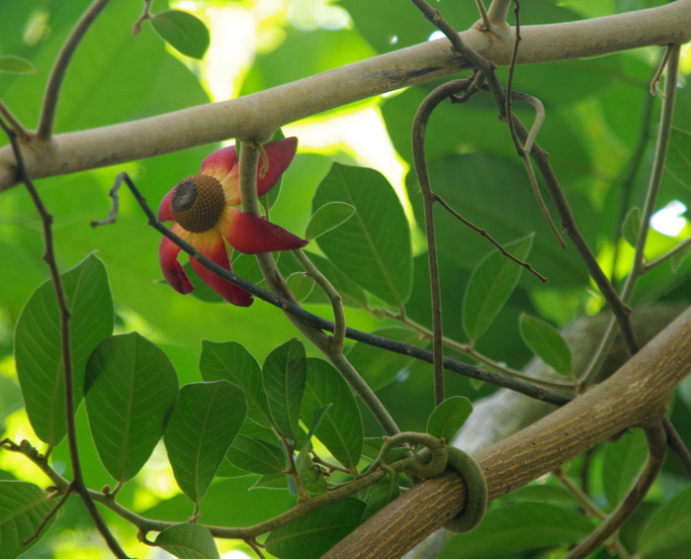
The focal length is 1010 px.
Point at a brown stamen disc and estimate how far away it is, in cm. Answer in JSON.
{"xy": [198, 203], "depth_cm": 28.2}
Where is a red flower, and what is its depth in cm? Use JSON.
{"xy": [221, 219], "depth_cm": 28.4}
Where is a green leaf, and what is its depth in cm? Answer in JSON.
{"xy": [48, 343], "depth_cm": 29.2}
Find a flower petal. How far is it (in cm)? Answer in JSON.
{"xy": [256, 233], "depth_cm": 27.6}
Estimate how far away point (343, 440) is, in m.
0.319
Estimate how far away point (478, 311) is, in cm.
39.1
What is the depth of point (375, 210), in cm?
37.8
